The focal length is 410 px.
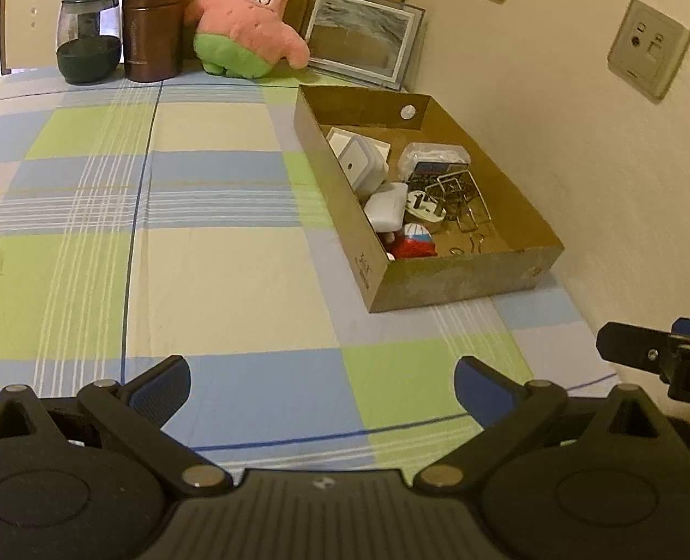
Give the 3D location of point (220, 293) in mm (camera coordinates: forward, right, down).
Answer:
(337, -106, 12)

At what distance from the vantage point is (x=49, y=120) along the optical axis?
45.4cm

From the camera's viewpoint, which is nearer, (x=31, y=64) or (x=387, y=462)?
(x=387, y=462)

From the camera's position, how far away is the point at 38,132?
43.2cm

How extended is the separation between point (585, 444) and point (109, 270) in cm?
36.8

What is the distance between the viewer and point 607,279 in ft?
1.264

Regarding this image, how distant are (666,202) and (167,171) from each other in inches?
21.41

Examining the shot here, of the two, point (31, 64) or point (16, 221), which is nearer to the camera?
point (16, 221)

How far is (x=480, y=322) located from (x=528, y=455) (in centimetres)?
32.8

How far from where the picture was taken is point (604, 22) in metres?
0.317

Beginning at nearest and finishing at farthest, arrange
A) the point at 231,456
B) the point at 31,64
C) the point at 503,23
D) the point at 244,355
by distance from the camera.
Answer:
the point at 231,456
the point at 244,355
the point at 503,23
the point at 31,64

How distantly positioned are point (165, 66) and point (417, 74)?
467 millimetres

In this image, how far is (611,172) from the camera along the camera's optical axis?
364 mm

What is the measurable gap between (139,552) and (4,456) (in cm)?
3.6

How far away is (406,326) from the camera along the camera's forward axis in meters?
0.355

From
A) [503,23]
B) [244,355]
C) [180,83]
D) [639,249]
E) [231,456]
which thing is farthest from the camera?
[180,83]

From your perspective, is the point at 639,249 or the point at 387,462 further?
the point at 639,249

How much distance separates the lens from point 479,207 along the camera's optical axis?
0.504 metres

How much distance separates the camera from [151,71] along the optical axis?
570 millimetres

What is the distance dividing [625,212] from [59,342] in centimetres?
54.8

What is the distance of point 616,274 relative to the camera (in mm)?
374

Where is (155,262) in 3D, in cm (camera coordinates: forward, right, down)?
(34.2, -17.2, -1.4)

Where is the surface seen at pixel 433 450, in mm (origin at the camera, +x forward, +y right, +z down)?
(283, 67, 129)
